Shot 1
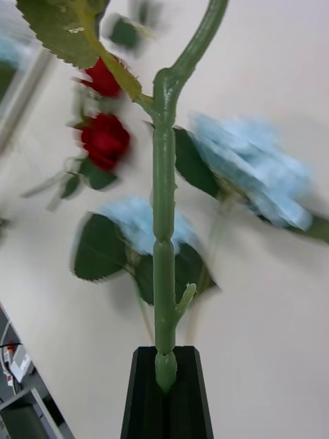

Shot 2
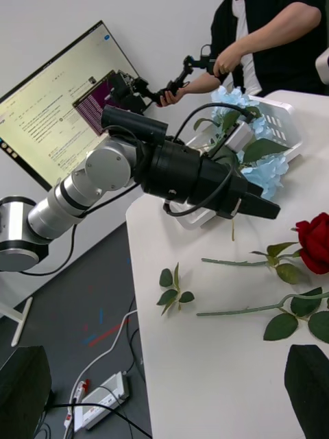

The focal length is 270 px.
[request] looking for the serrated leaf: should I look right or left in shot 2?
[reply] Right.
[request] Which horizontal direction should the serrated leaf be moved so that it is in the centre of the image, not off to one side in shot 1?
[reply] Right.
